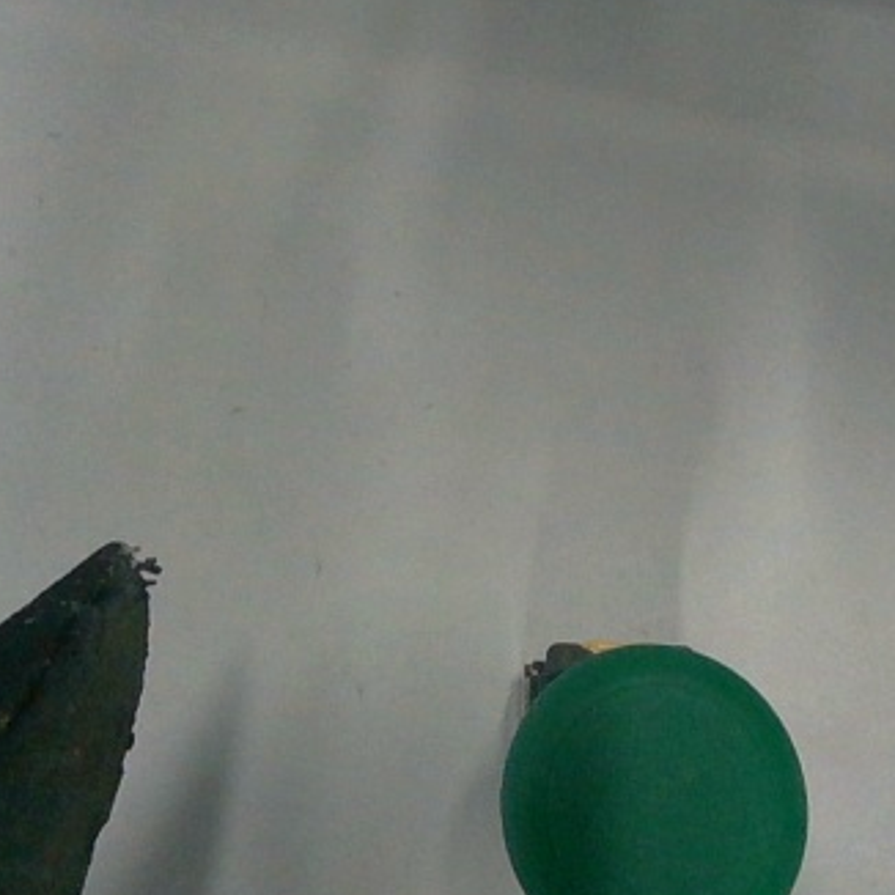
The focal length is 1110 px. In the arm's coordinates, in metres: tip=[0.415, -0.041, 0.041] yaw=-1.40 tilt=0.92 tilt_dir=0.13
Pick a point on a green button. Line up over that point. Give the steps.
Green button: at (654, 805)
Going straight down, the gripper lands at: (558, 655)
Error right in the picture ≈ 0.011 m
Error up in the picture ≈ -0.017 m
Picture right, in the arm's axes = (cos(yaw), sin(yaw)) = (cos(-1.40), sin(-1.40)) = (0.170, -0.985)
Picture up, in the arm's axes = (-sin(yaw), cos(yaw)) = (0.985, 0.170)
Move = error right × picture right + error up × picture up = 0.011 × (0.170, -0.985) + (-0.017) × (0.985, 0.170) = (-0.015, -0.014) m
Goal = tip + move = (0.415, -0.041) + (-0.015, -0.014) = (0.400, -0.055) m
Length of the move = √((-0.015)² + (-0.014)²) = 0.021 m
Lined up before moving (within 0.02 m)? 0.021 ≥ 0.02, so no
